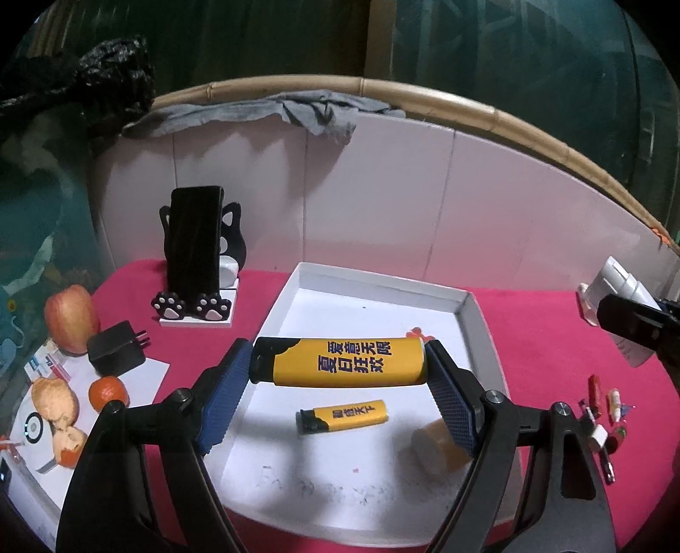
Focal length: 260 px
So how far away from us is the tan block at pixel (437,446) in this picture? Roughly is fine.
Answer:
6 in
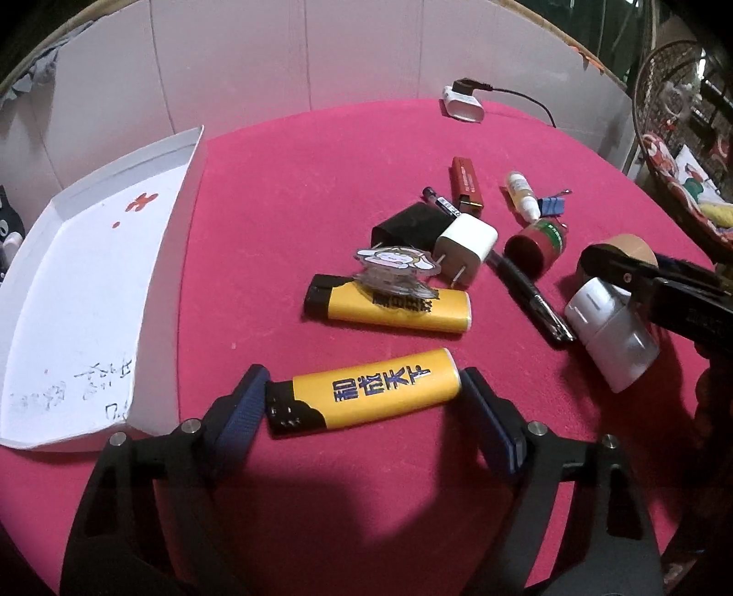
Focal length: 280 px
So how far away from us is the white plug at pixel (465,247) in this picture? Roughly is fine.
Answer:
5 in
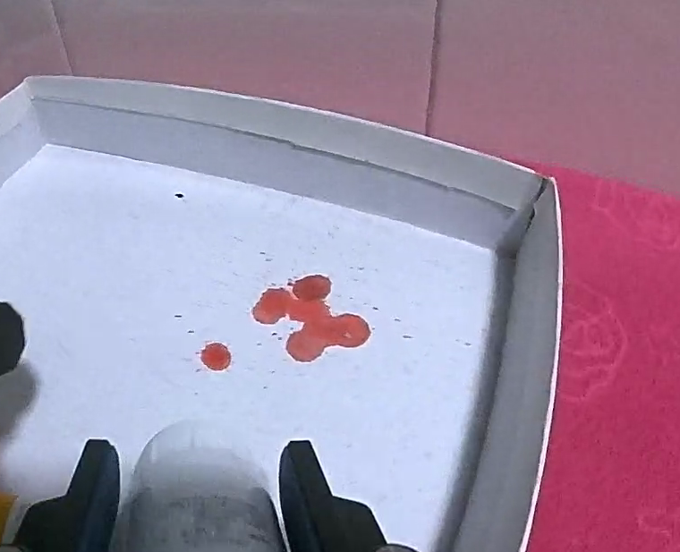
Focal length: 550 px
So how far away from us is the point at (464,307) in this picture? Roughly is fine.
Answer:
8 in
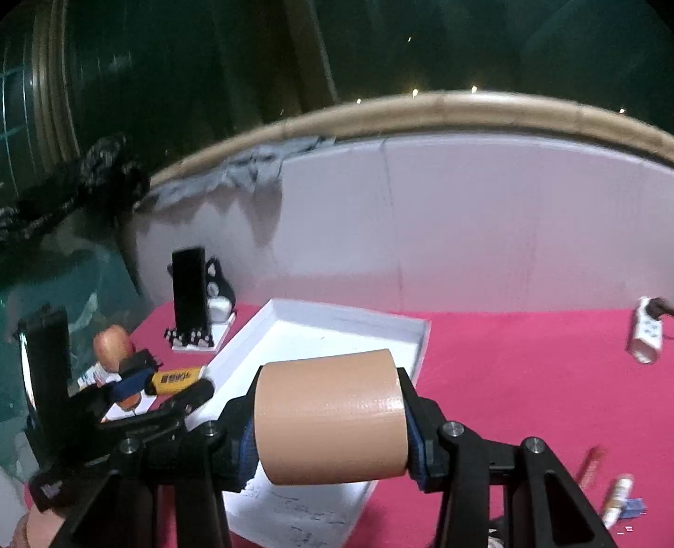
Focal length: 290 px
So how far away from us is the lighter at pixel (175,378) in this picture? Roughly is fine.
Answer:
8 in
